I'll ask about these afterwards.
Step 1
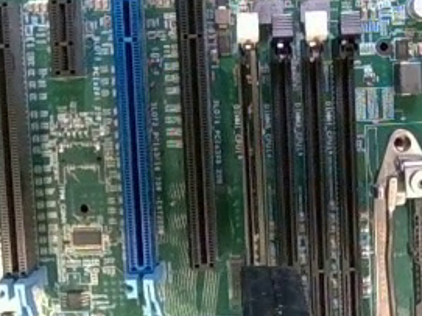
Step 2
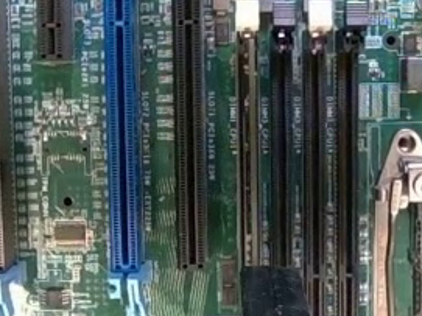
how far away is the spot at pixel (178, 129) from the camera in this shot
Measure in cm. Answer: 19.3 centimeters
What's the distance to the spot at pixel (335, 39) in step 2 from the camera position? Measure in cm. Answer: 18.7 centimeters
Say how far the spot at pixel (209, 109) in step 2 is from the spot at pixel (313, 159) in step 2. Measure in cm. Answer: 3.6 centimeters
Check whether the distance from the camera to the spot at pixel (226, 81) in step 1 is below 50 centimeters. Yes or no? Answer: yes
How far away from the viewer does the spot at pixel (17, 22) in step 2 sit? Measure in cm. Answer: 19.3 centimeters
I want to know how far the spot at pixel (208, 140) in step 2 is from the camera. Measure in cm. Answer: 19.6 centimeters
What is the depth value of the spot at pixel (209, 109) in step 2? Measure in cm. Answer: 19.5 centimeters
